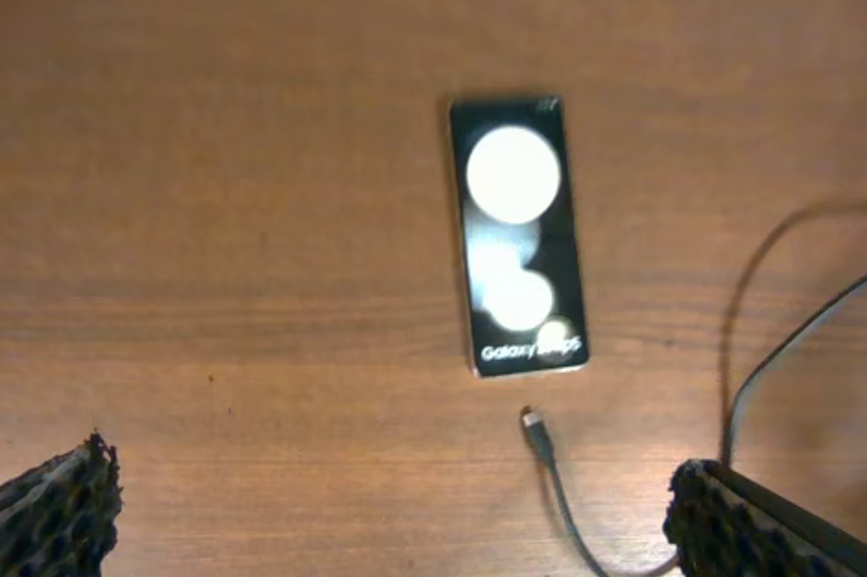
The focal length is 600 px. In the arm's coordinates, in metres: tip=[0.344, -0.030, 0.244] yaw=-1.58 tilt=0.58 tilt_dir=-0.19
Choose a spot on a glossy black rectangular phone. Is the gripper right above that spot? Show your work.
Glossy black rectangular phone: at (526, 312)
Spot straight below the gripper: (353, 381)
Error right in the image ~ 0.101 m
Error up in the image ~ 0.042 m
Image right, in the arm's axes = (cos(yaw), sin(yaw)) = (cos(-1.58), sin(-1.58)) = (-0.009, -1.000)
Image up, in the arm's axes = (-sin(yaw), cos(yaw)) = (1.000, -0.009)
Move = error right * image right + error up * image up = 0.101 * (-0.009, -1.000) + 0.042 * (1.000, -0.009) = (0.041, -0.101) m
Target = tip + move = (0.344, -0.030) + (0.041, -0.101) = (0.385, -0.131) m
Length of the move = sqrt(0.041**2 + (-0.101)**2) = 0.109 m
Lined up (within 0.02 m)? 0.109 >= 0.02, so no
